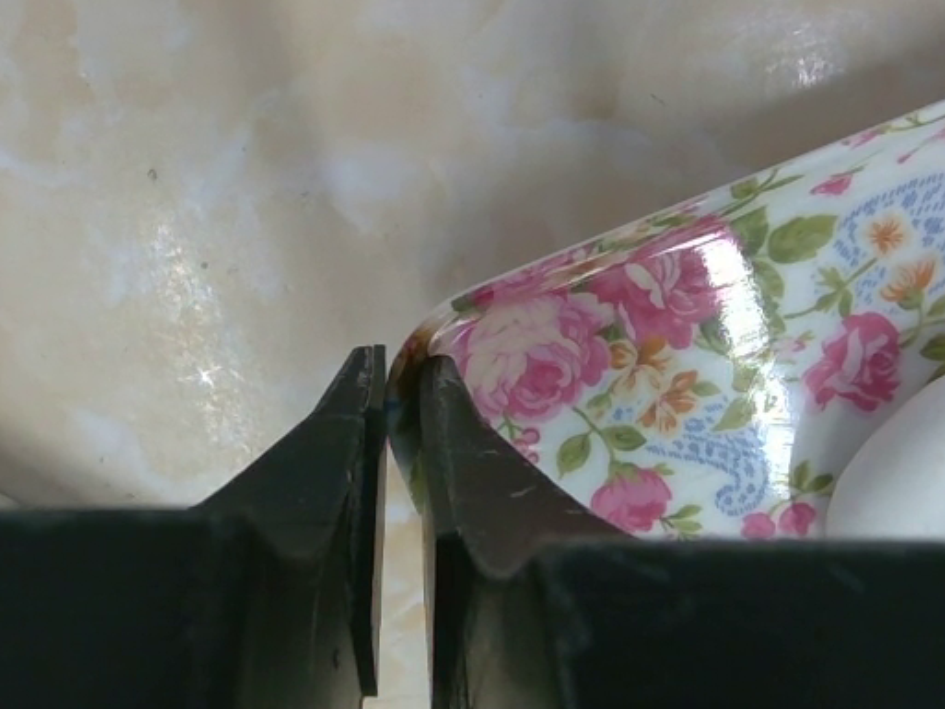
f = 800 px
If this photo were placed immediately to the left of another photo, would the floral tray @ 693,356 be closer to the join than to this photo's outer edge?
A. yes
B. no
A
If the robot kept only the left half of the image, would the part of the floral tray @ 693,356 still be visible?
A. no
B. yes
A
